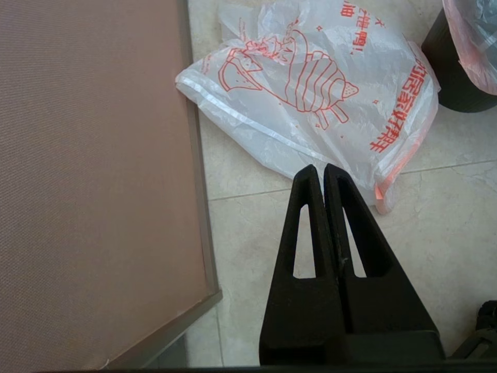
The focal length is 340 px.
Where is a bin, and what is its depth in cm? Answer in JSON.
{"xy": [454, 85], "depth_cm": 59.4}
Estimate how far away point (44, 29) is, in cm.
30.2
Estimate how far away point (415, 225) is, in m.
0.662
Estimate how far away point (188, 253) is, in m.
0.533
